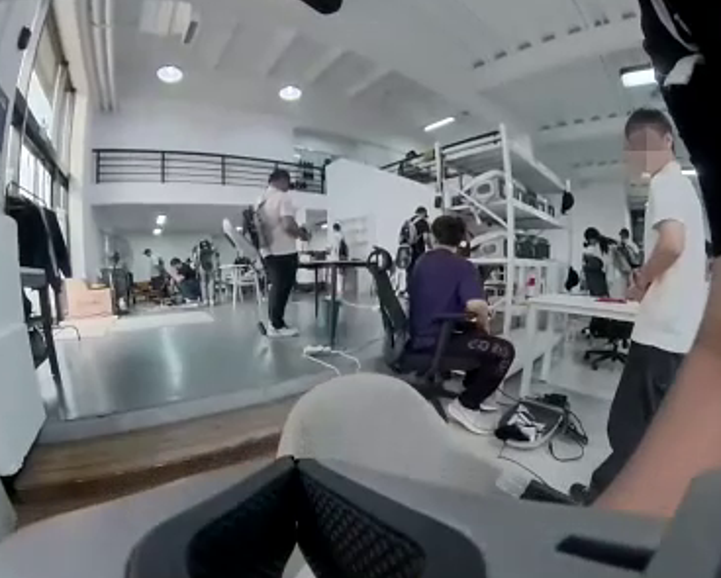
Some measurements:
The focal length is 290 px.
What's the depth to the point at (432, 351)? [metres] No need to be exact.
1.8
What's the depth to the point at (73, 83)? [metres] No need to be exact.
3.1
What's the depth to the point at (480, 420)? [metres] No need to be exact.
1.7
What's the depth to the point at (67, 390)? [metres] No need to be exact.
1.1
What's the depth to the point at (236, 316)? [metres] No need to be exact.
3.7
